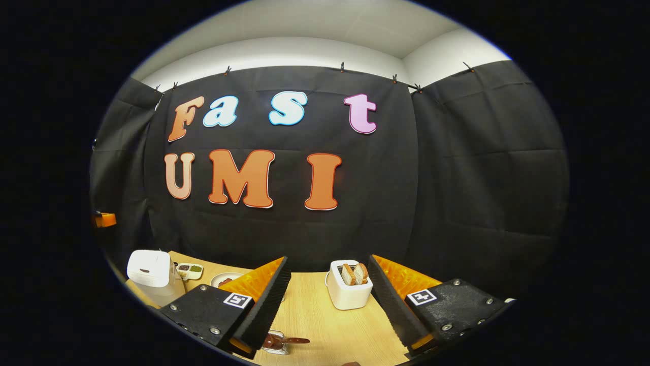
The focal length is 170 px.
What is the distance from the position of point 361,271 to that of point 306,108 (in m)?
0.86

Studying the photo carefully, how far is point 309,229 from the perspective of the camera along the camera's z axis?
0.79 metres

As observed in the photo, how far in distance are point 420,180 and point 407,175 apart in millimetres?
85

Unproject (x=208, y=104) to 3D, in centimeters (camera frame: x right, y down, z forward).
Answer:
(-71.8, -55.9, 65.6)

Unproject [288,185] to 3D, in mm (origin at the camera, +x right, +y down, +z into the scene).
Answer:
(-185, -7, 764)

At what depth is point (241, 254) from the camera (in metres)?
0.75

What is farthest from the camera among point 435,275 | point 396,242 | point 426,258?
point 396,242

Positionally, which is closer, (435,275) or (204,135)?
(435,275)

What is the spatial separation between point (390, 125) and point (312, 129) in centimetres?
44.2

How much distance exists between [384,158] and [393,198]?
0.25 meters

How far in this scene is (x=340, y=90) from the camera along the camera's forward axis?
30.13 inches

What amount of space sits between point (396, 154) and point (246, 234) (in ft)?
3.13

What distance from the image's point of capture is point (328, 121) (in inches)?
30.27

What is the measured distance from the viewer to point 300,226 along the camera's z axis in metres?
0.79

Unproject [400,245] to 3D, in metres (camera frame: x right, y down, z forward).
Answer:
(0.449, 0.412, 0.860)

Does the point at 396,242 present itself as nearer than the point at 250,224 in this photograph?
No

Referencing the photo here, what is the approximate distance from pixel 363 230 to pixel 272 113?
2.779 feet

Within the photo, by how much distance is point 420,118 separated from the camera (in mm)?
811

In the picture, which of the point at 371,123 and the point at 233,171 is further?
the point at 371,123

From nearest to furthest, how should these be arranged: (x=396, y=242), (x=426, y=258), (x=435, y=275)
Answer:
(x=435, y=275) < (x=426, y=258) < (x=396, y=242)

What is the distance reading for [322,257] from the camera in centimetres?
81.2

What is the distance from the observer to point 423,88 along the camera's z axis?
29.32 inches

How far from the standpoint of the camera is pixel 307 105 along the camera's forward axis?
0.75 m
